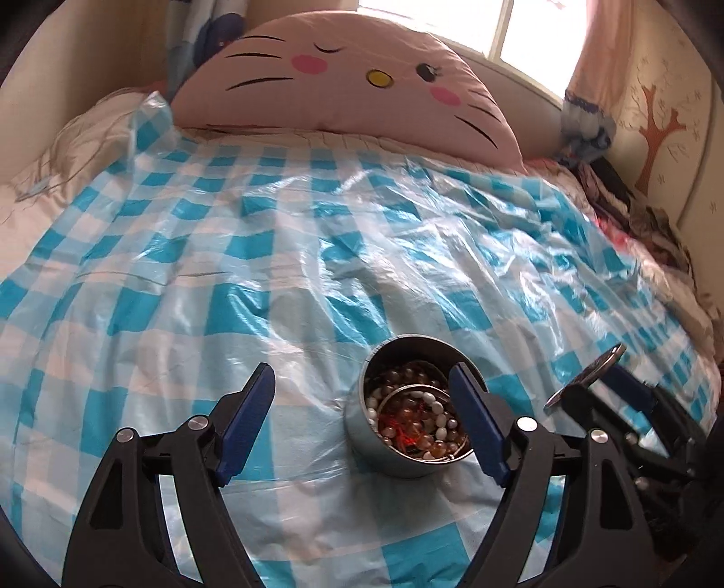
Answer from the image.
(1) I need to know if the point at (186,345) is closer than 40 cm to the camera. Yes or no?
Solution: yes
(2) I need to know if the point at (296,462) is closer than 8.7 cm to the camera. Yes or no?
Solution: no
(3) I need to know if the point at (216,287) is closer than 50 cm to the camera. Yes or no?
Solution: yes
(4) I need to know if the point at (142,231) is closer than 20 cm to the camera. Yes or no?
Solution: no
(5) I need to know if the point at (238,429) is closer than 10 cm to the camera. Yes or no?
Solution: yes
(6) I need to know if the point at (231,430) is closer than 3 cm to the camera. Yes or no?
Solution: no
